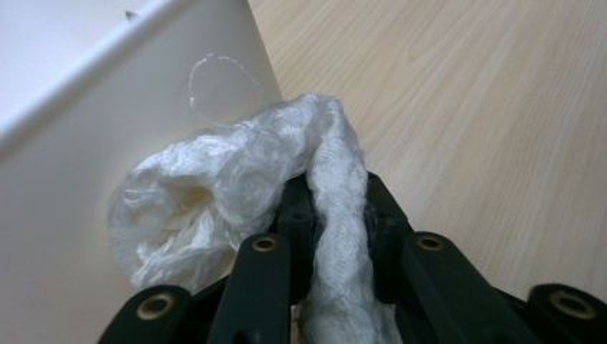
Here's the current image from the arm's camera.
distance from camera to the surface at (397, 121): 220 millimetres
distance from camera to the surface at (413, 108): 223 millimetres
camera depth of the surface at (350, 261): 74 millimetres
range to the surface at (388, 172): 199 millimetres
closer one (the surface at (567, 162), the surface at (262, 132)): the surface at (262, 132)
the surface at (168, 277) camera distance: 93 millimetres
